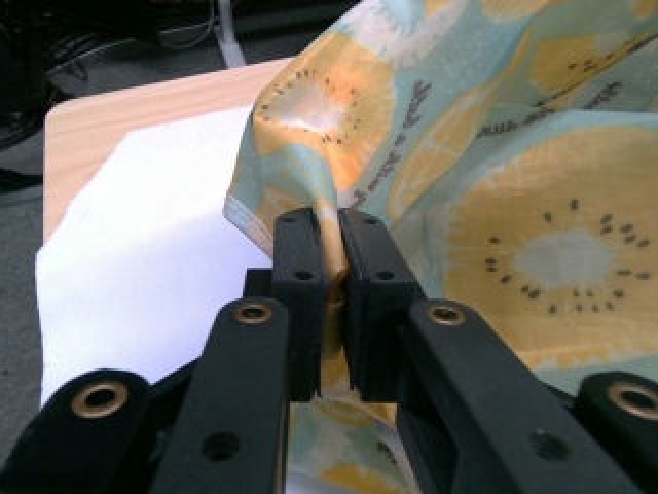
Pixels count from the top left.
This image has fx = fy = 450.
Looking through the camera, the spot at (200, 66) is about 157.6 centimetres away.
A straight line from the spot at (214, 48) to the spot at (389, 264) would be 179.0 centimetres long.
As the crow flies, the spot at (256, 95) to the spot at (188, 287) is 22.2 centimetres.
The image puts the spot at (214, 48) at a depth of 165.1 centimetres.
